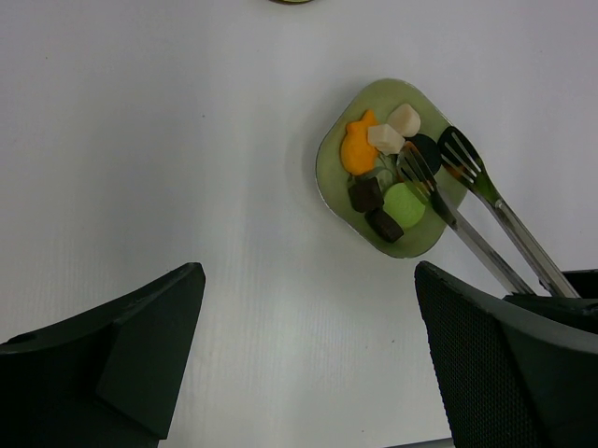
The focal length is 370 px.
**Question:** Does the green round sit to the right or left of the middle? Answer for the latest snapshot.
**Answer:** Right.

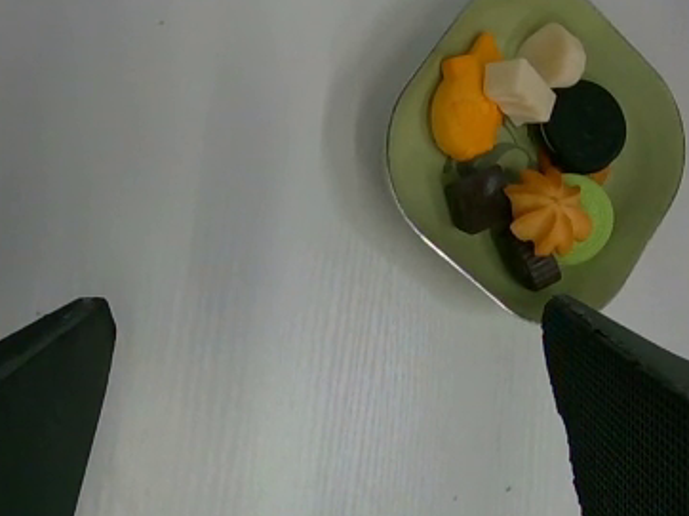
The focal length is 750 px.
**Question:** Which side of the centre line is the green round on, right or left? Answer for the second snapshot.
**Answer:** Right.

